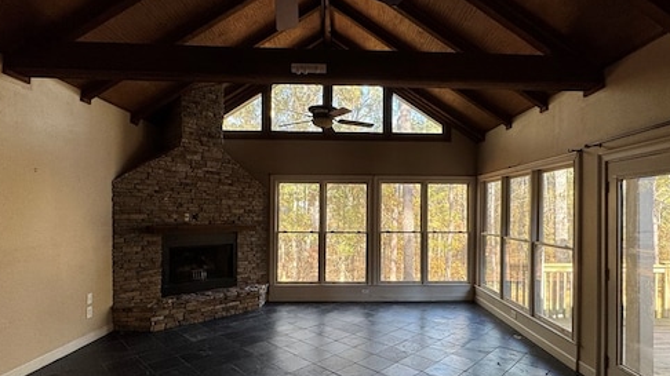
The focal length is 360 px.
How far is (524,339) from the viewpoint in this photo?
14.5ft

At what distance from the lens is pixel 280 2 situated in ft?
8.88

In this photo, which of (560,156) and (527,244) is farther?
(527,244)

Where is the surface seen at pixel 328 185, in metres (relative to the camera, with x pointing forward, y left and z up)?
(6.66, 0.09, 0.04)

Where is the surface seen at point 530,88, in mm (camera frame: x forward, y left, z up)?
(3612, -1974, 992)

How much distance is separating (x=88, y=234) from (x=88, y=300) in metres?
0.81

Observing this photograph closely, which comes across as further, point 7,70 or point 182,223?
point 182,223

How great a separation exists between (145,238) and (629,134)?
572 cm

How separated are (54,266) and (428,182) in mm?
5462

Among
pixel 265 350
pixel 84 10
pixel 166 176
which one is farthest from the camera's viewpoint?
pixel 166 176

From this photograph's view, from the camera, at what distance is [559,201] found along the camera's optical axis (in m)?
4.21

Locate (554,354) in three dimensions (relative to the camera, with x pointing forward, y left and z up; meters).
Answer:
(3.87, -2.50, -1.89)

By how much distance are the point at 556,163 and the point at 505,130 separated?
5.04ft

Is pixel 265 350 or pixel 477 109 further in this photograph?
pixel 477 109

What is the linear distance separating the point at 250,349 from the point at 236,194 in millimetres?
2642

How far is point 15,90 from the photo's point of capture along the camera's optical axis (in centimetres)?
367

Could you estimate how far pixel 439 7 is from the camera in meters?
4.08

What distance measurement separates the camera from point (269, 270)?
6465mm

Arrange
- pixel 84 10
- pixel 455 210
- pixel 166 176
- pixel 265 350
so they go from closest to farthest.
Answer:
pixel 84 10
pixel 265 350
pixel 166 176
pixel 455 210

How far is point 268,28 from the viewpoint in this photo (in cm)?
528

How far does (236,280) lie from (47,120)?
3287mm

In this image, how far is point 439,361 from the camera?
3754mm

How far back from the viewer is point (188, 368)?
3711mm
